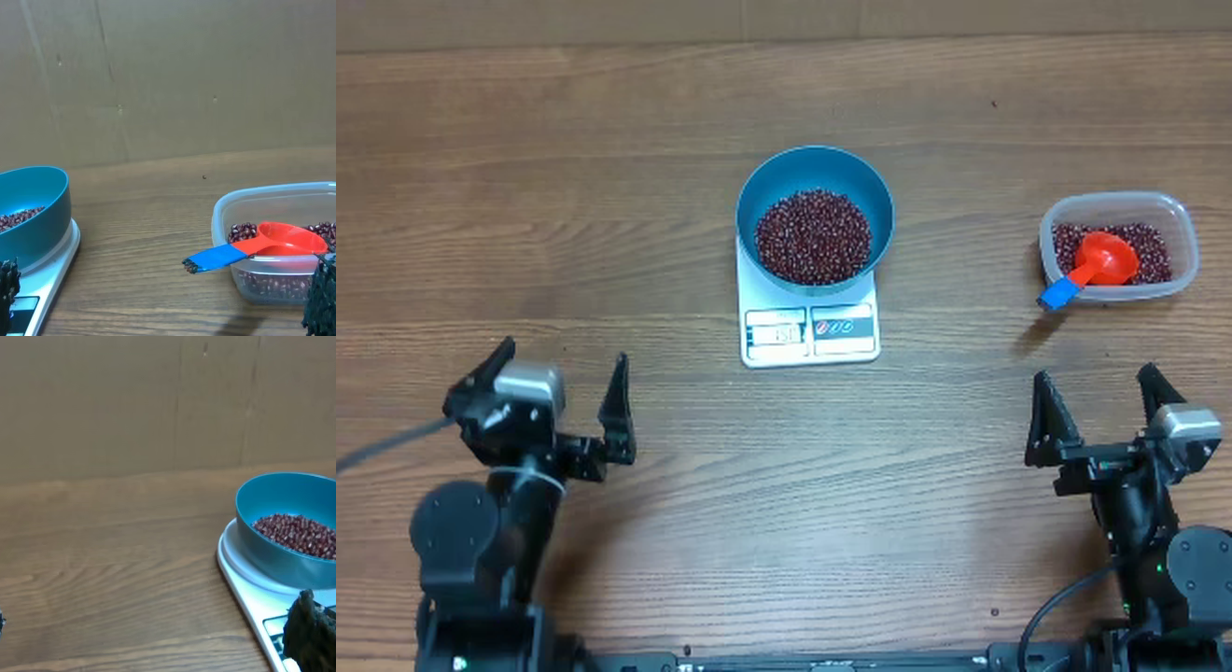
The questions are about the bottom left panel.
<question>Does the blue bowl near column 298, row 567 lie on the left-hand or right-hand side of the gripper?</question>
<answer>Right.</answer>
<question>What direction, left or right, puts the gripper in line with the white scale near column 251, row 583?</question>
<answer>Right.</answer>
